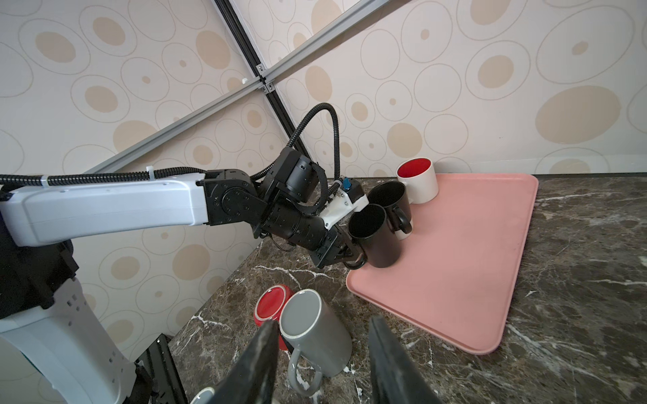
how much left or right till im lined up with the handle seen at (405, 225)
6.4 in right
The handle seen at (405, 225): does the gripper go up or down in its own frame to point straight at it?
down
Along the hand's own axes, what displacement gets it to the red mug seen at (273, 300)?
3.6 in left, then 10.5 in down, then 9.6 in forward
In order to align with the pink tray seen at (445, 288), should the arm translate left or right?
right
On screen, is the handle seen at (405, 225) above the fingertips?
yes
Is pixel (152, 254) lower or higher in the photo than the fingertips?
higher
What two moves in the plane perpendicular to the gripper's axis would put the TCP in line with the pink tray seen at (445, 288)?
8.3 in right, then 8.3 in down
